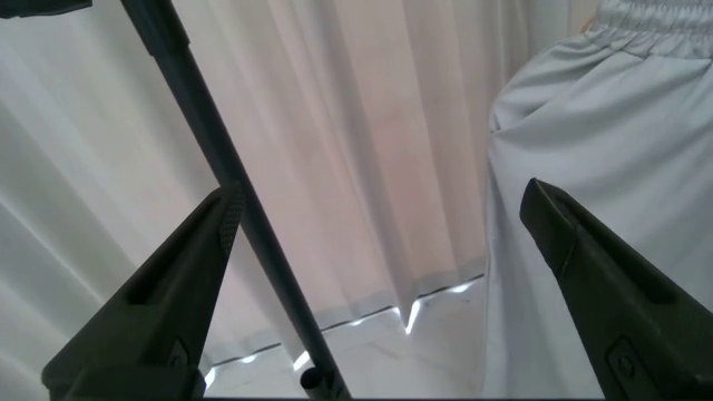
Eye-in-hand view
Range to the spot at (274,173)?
101.8 centimetres
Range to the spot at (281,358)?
130.1 centimetres
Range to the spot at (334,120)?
94.3 centimetres
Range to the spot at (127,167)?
94.8 centimetres
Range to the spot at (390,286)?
122.8 centimetres
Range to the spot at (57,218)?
97.2 centimetres
